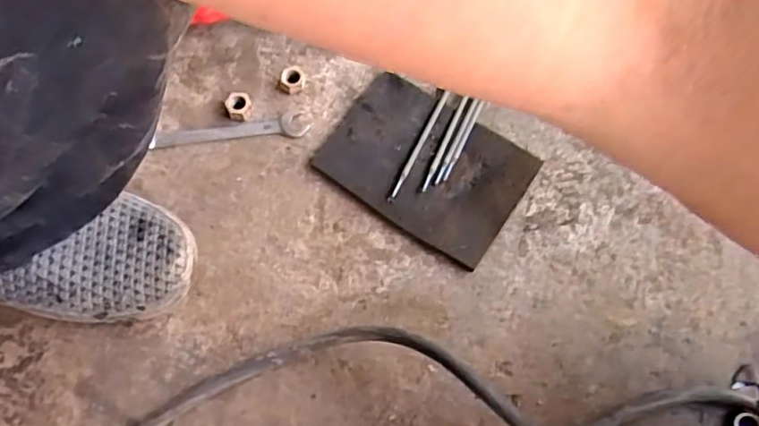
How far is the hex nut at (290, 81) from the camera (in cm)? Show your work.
Edges: (292, 65), (292, 94)
True size ≈ 2.6 cm
Apparent size = 94 − 65 = 29 px
Focal length ≈ 610 px
Distance = focal length × true size / apparent size = 610 × 2.6 / 29 = 54.7 cm
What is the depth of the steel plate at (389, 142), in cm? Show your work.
Edges: (346, 114), (509, 217)
True size ≈ 17.3 cm
Apparent size = √((509 − 346)² + (217 − 114)²) = 193 px
Distance = focal length × true size / apparent size = 610 × 17.3 / 193 = 54.7 cm
